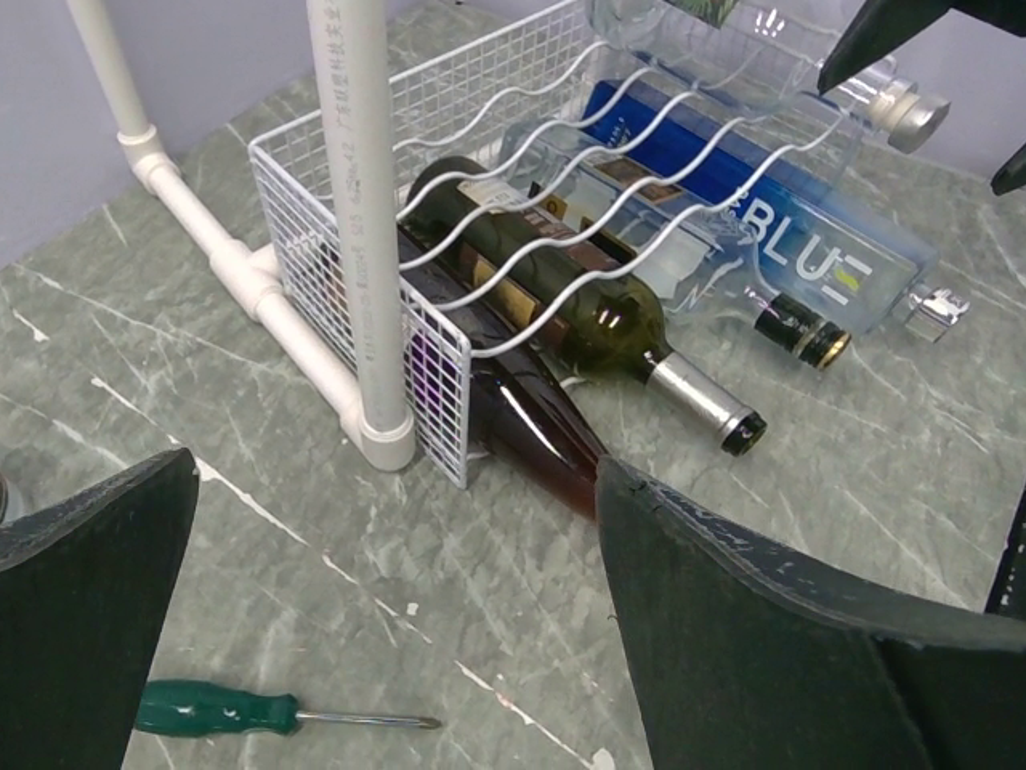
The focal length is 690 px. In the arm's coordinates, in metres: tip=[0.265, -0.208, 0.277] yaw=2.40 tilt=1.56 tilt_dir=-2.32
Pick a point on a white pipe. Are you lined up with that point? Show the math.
White pipe: pixel (359, 36)
Spot straight below the gripper: (437, 742)
Offset right in the picture: about -0.013 m
Offset up in the picture: about 0.146 m
Picture right, in the arm's axes = (cos(yaw), sin(yaw)) = (cos(2.40), sin(2.40)) = (-0.737, 0.675)
Picture up, in the arm's axes = (-sin(yaw), cos(yaw)) = (-0.675, -0.737)
Move = offset right * picture right + offset up * picture up = -0.013 * (-0.737, 0.675) + 0.146 * (-0.675, -0.737) = (-0.089, -0.116) m
Goal = tip + move = (0.265, -0.208) + (-0.089, -0.116) = (0.176, -0.324) m
Length of the move = sqrt((-0.089)^2 + (-0.116)^2) = 0.146 m
Lined up (within 0.02 m)? 0.146 >= 0.02, so no
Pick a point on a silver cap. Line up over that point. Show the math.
Silver cap: pixel (940, 308)
Spot straight below the gripper: (437, 742)
Offset right in the picture: about 0.326 m
Offset up in the picture: about 0.236 m
Picture right, in the arm's axes = (cos(yaw), sin(yaw)) = (cos(2.40), sin(2.40)) = (-0.737, 0.675)
Picture up, in the arm's axes = (-sin(yaw), cos(yaw)) = (-0.675, -0.737)
Move = offset right * picture right + offset up * picture up = 0.326 * (-0.737, 0.675) + 0.236 * (-0.675, -0.737) = (-0.400, 0.046) m
Goal = tip + move = (0.265, -0.208) + (-0.400, 0.046) = (-0.135, -0.162) m
Length of the move = sqrt((-0.400)^2 + 0.046^2) = 0.403 m
Already lined up (within 0.02 m)? 0.403 >= 0.02, so no
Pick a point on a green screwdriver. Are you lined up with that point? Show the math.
Green screwdriver: pixel (189, 709)
Spot straight below the gripper: (437, 742)
Offset right in the picture: about -0.123 m
Offset up in the picture: about 0.010 m
Picture right, in the arm's axes = (cos(yaw), sin(yaw)) = (cos(2.40), sin(2.40)) = (-0.737, 0.675)
Picture up, in the arm's axes = (-sin(yaw), cos(yaw)) = (-0.675, -0.737)
Move = offset right * picture right + offset up * picture up = -0.123 * (-0.737, 0.675) + 0.010 * (-0.675, -0.737) = (0.084, -0.090) m
Goal = tip + move = (0.265, -0.208) + (0.084, -0.090) = (0.349, -0.298) m
Length of the move = sqrt(0.084^2 + (-0.090)^2) = 0.123 m
Lined up (within 0.02 m)? 0.123 >= 0.02, so no
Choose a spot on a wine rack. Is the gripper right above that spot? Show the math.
Wine rack: pixel (515, 79)
Spot straight below the gripper: (437, 742)
Offset right in the picture: about 0.067 m
Offset up in the picture: about 0.422 m
Picture right, in the arm's axes = (cos(yaw), sin(yaw)) = (cos(2.40), sin(2.40)) = (-0.737, 0.675)
Picture up, in the arm's axes = (-sin(yaw), cos(yaw)) = (-0.675, -0.737)
Move = offset right * picture right + offset up * picture up = 0.067 * (-0.737, 0.675) + 0.422 * (-0.675, -0.737) = (-0.334, -0.266) m
Goal = tip + move = (0.265, -0.208) + (-0.334, -0.266) = (-0.069, -0.474) m
Length of the move = sqrt((-0.334)^2 + (-0.266)^2) = 0.427 m
Lined up (within 0.02 m)? 0.427 >= 0.02, so no
